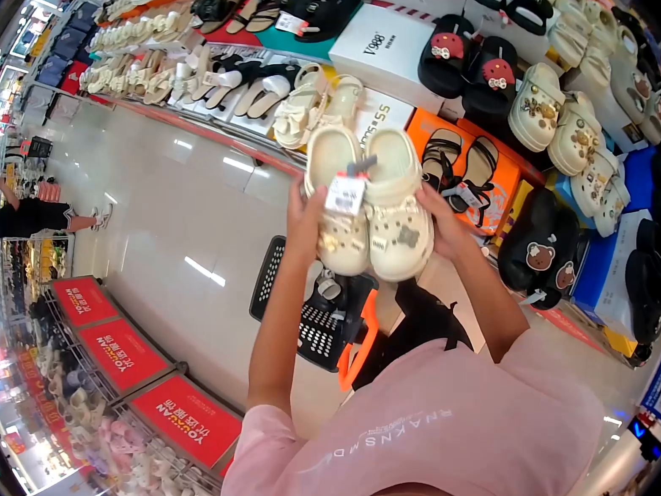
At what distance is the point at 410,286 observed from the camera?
1349mm

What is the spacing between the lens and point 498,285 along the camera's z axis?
359 mm

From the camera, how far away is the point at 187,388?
153.3 cm

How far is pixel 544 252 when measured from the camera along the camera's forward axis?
17.09 inches

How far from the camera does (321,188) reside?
356 millimetres

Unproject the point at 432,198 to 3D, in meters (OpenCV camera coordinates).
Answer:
(0.150, -0.073, 0.356)

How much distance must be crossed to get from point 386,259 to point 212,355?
1.905m

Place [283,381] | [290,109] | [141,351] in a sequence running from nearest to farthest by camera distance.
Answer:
[283,381] → [290,109] → [141,351]

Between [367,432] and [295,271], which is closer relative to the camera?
[367,432]

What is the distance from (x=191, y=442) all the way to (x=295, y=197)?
5.546 ft

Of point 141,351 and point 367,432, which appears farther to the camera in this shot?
point 141,351

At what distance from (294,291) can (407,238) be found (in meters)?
0.183

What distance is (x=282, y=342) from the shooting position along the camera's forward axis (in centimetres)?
38.8

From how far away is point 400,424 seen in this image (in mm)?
235

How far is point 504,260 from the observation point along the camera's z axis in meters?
0.534

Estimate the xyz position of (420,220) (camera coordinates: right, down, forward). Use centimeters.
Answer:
(13.2, -4.0, 36.5)

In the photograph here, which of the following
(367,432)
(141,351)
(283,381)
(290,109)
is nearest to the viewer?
(367,432)

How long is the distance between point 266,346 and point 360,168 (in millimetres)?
308

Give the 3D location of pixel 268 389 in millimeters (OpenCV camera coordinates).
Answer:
(-99, 231, 369)

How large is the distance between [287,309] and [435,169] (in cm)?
48.1

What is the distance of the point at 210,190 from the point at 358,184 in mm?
1826

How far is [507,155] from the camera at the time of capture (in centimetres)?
54.5
